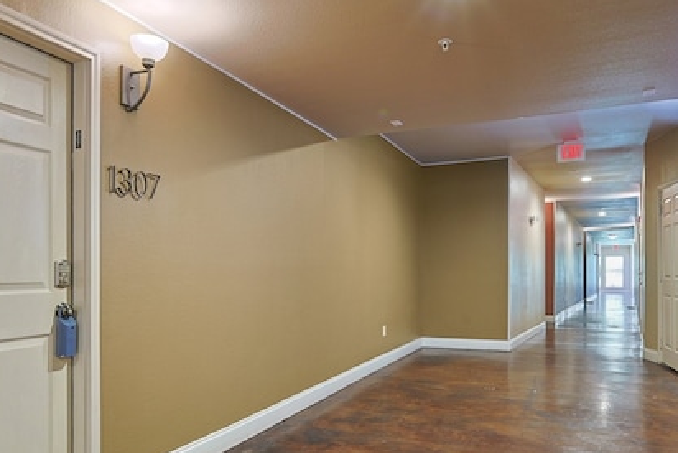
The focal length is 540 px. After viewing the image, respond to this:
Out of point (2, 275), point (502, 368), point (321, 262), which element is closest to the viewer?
point (2, 275)

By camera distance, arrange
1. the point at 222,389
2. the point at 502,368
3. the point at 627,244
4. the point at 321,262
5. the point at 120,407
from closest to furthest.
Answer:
the point at 120,407, the point at 222,389, the point at 321,262, the point at 502,368, the point at 627,244

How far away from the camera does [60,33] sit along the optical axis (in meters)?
2.24

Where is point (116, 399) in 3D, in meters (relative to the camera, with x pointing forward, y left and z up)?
(2.42, 1.05, -0.82)

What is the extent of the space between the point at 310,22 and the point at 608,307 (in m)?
16.6

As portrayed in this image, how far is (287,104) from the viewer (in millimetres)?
3978

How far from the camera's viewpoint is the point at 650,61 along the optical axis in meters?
3.21

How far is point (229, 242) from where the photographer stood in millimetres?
3345

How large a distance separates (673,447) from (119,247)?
3.54 metres

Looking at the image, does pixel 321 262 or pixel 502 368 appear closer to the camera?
pixel 321 262

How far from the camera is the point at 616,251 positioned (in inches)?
1127

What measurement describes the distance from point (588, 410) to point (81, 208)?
3.99 meters

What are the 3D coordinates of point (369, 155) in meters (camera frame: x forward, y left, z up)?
(5.88, -0.31, 0.74)

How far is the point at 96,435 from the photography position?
2.27 meters

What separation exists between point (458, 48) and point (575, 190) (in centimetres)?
848

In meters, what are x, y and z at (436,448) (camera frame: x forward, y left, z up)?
(3.35, -0.61, -1.40)

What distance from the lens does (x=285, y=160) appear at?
160 inches

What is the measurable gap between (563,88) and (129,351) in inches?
120

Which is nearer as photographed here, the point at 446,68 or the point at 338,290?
the point at 446,68

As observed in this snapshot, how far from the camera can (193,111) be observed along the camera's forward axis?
10.0 feet

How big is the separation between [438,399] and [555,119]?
295 cm

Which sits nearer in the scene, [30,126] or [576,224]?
[30,126]

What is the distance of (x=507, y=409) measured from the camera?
171 inches
